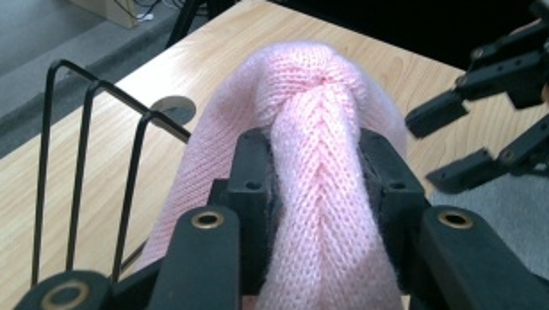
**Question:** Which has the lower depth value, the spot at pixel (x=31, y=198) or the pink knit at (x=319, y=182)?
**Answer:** Of the spot at pixel (x=31, y=198) and the pink knit at (x=319, y=182), the one in front from the camera's view is the pink knit at (x=319, y=182).

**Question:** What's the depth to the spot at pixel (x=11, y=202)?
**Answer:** In camera coordinates, the spot at pixel (x=11, y=202) has a depth of 13 in.

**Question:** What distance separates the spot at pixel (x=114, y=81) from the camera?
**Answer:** Looking through the camera, the spot at pixel (x=114, y=81) is about 52 in away.

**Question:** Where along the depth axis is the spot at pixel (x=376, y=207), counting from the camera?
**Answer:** From the viewpoint of this photo, the spot at pixel (x=376, y=207) is 3 in away.

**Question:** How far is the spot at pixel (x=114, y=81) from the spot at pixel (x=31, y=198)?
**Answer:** From the spot at pixel (x=114, y=81) to the spot at pixel (x=31, y=198) it is 43 in.

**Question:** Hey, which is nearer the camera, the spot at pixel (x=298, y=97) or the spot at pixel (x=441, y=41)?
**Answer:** In this photo, of the spot at pixel (x=298, y=97) and the spot at pixel (x=441, y=41), the one closer to the camera is the spot at pixel (x=298, y=97).

